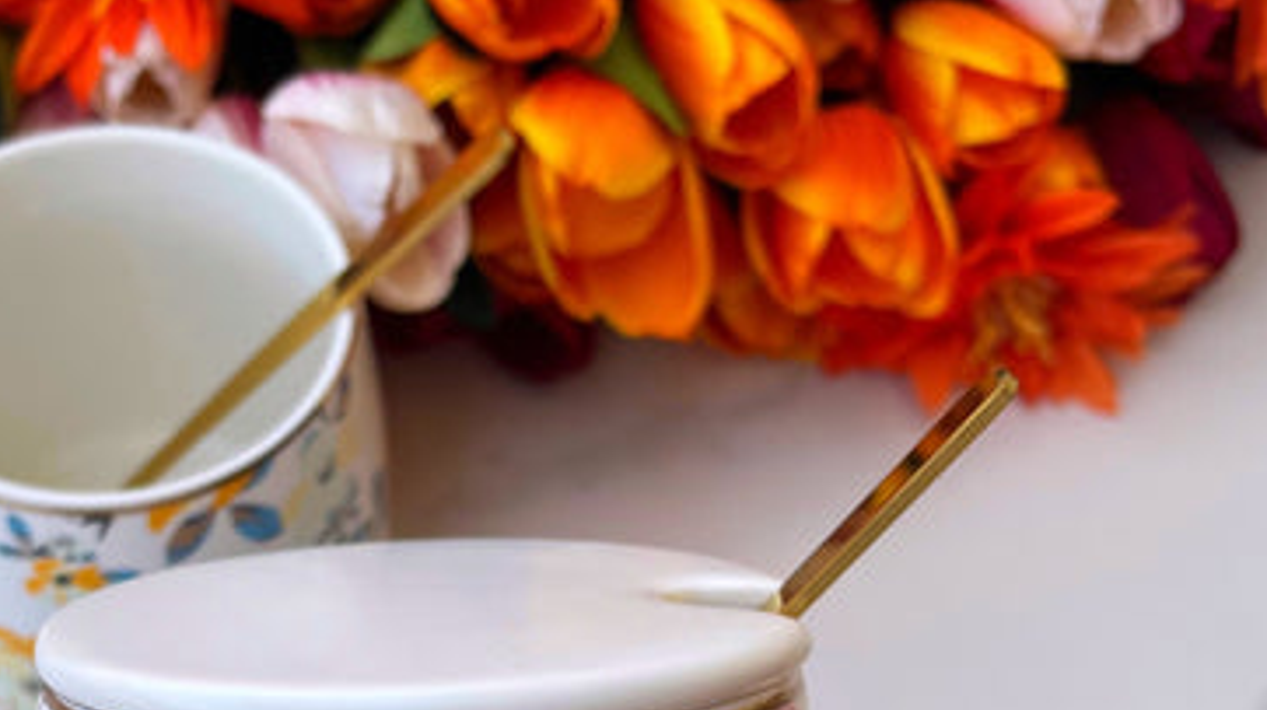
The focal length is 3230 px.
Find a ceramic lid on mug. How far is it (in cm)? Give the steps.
Pixel: (425, 645)
Endpoints: (40, 652), (803, 638)
Apparent size = sqrt((803 - 40)^2 + (652 - 638)^2) = 763 px
True size: about 9.5 cm
Distance = focal length * true size / apparent size = 3230 * 9.5 / 763 = 40.2 cm
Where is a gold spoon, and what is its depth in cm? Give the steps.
Pixel: (334, 295)
Endpoints: (124, 484), (509, 131)
Apparent size = sqrt((509 - 124)^2 + (484 - 131)^2) = 522 px
True size: about 8.3 cm
Distance = focal length * true size / apparent size = 3230 * 8.3 / 522 = 51.4 cm
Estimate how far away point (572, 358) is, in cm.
58.9
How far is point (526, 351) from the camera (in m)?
0.586
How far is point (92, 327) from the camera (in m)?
0.571
